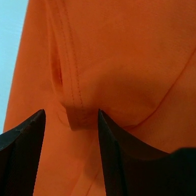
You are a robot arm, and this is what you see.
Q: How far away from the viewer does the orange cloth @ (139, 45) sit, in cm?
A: roughly 13.8 cm
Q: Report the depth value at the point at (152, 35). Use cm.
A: roughly 13.4 cm
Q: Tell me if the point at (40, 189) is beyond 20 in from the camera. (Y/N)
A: N
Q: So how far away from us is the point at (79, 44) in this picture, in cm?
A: roughly 14.8 cm
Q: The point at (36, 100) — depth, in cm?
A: roughly 17.9 cm
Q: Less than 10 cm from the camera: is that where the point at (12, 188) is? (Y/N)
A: Y
